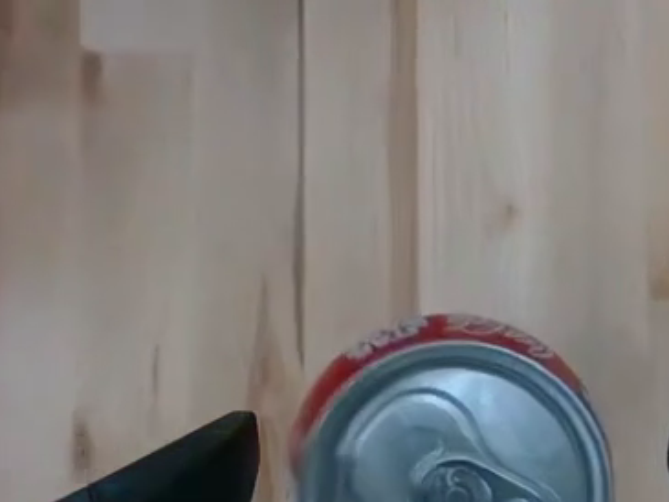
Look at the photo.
1. Can you tell me the distance from the gripper's fingers to the can at pixel column 449, row 457?
A) 2cm
B) 7cm
C) 13cm
D) 3cm
A
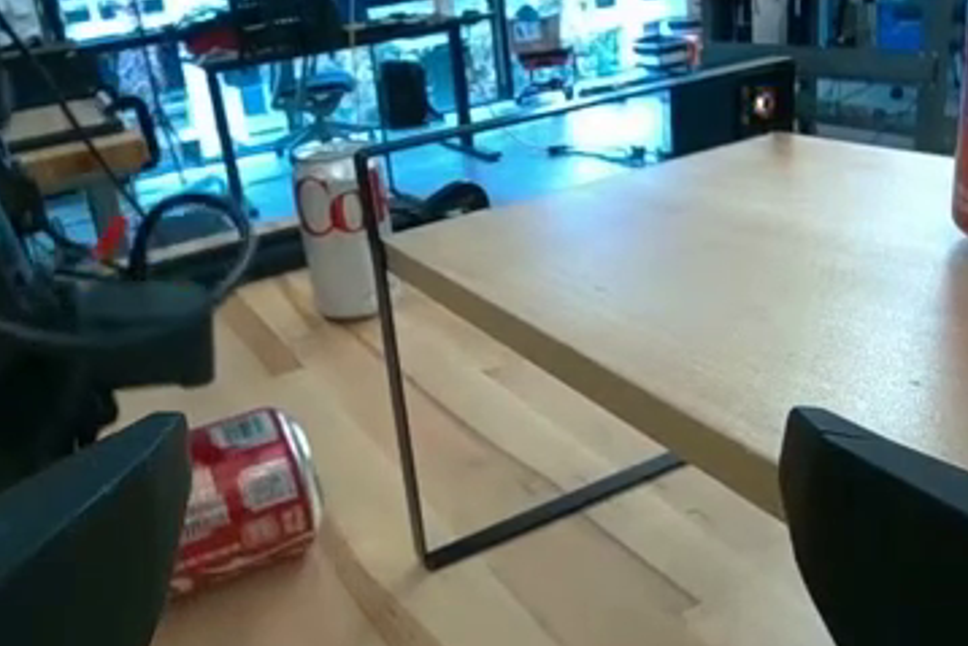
2. Can you tell me the distance from the gripper's fingers to the red Coca-Cola can at pixel column 250, row 528?
A) 6cm
B) 29cm
C) 13cm
B
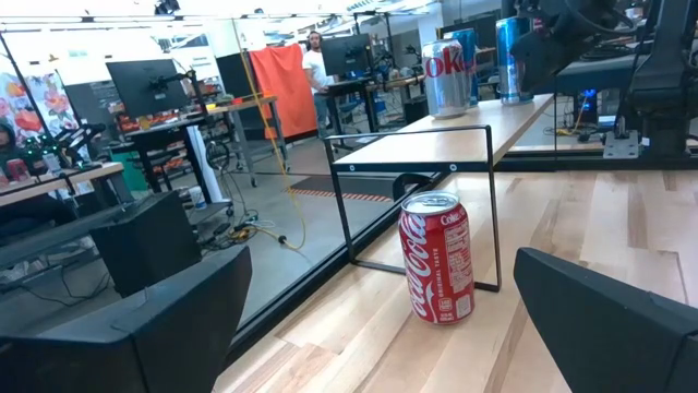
3. Can you tell me the distance from the gripper's fingers to the red Coca-Cola can at pixel column 434, row 228?
A) 21cm
B) 46cm
C) 31cm
D) 14cm
A
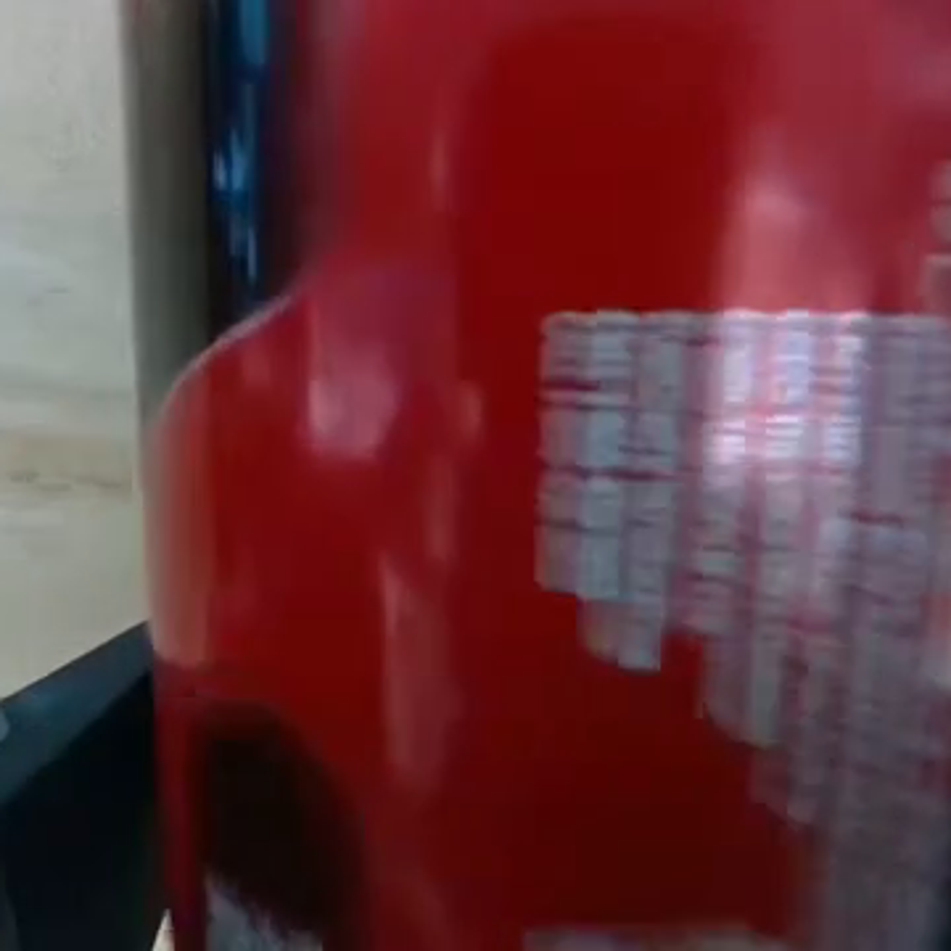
4. Can you tell me the distance from the gripper's fingers to the red can at pixel column 593, row 265?
A) 9cm
B) 5cm
C) 13cm
D) 6cm
D
